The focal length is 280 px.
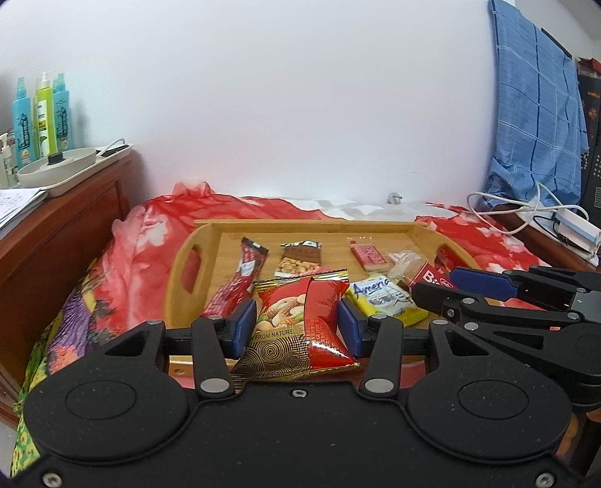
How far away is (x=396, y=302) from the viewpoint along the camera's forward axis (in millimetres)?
267

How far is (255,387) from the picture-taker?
61 millimetres

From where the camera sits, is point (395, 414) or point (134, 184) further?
point (134, 184)

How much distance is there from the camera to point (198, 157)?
59.4cm

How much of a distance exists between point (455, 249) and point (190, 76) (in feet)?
1.987

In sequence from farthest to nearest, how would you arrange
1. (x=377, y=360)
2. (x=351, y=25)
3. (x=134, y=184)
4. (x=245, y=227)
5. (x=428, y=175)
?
(x=428, y=175) → (x=134, y=184) → (x=351, y=25) → (x=245, y=227) → (x=377, y=360)

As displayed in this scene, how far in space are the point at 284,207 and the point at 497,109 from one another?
70.1 cm

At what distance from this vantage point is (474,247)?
0.456m

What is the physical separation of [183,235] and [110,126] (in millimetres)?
387

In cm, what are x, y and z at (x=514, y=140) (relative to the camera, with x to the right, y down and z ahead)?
(60.0, -26.9, 57.7)

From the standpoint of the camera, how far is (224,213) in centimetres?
50.4

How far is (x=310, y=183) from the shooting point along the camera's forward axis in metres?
0.662

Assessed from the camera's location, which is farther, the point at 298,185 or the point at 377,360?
the point at 298,185

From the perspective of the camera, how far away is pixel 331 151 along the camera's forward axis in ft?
2.074

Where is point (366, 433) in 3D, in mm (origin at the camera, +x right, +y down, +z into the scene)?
(14, 40, 45)

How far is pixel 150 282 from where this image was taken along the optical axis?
0.310 meters

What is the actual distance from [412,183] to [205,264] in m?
0.585

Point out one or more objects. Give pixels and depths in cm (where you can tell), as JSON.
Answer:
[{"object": "yellow packet", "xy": [383, 298], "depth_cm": 27.3}, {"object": "pink packet", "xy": [370, 257], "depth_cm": 36.3}, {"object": "red stick pack", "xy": [248, 263], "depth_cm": 31.5}, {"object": "brown nut bar", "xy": [301, 261], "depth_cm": 33.8}, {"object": "wooden tray", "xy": [301, 227], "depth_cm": 42.6}, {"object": "hanging blue cloth", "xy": [537, 113]}]
